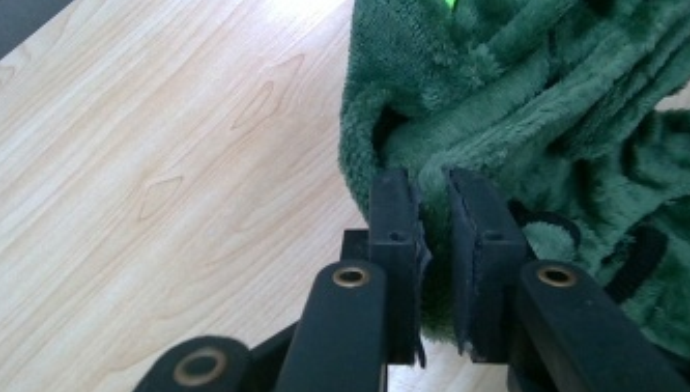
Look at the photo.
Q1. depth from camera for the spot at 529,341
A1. About 71 mm.

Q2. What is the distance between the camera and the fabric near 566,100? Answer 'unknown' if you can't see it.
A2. About 102 mm.

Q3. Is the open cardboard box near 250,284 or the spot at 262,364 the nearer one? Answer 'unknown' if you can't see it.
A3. unknown

